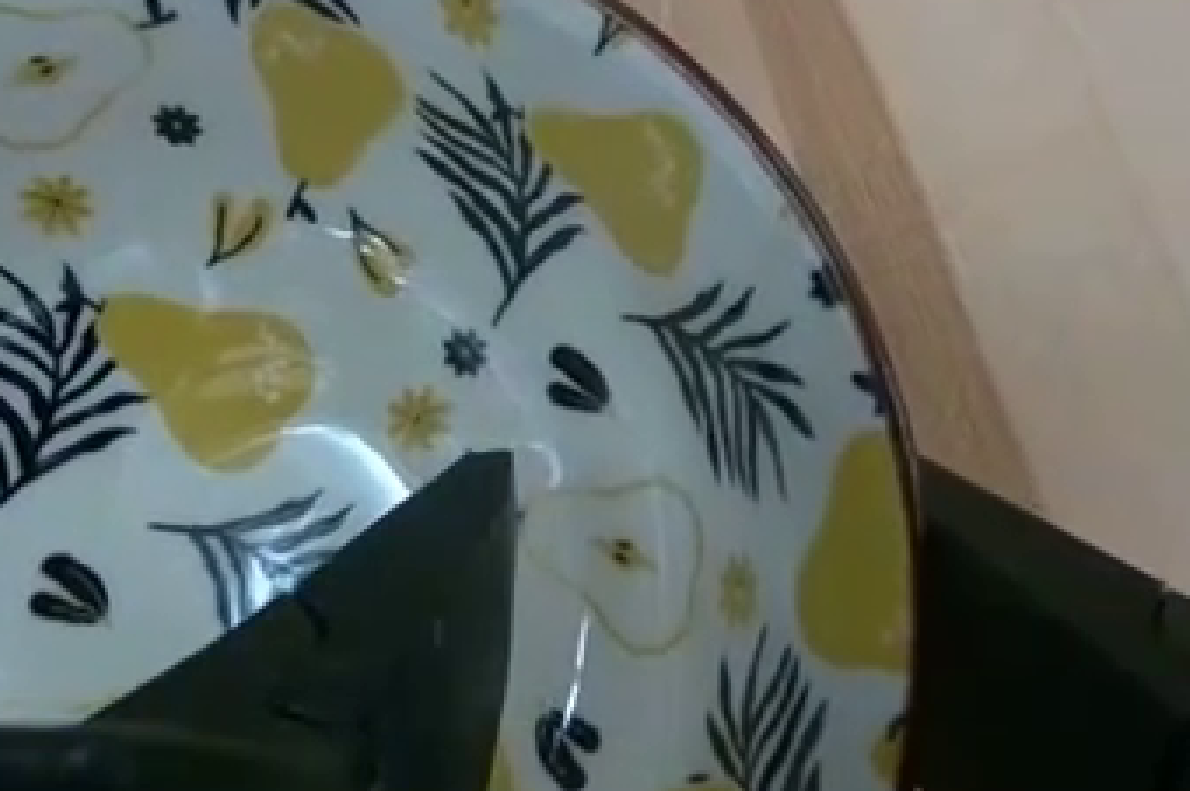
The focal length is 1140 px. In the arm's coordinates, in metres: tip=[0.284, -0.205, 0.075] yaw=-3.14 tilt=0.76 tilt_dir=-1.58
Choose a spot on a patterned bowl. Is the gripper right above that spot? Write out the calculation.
Patterned bowl: at (208, 204)
Where the gripper would land: (697, 507)
Offset right in the image ≈ -0.052 m
Offset up in the image ≈ 0.033 m
Image right, in the arm's axes = (cos(yaw), sin(yaw)) = (cos(-3.14), sin(-3.14)) = (-1.000, -0.002)
Image up, in the arm's axes = (-sin(yaw), cos(yaw)) = (0.002, -1.000)
Move = offset right · image right + offset up · image up = -0.052 · (-1.000, -0.002) + 0.033 · (0.002, -1.000) = (0.052, -0.033) m
Target = tip + move = (0.284, -0.205) + (0.052, -0.033) = (0.336, -0.238) m
Length of the move = √(0.052² + (-0.033)²) = 0.062 m
Lined up (within 0.02 m)? 0.062 ≥ 0.02, so no
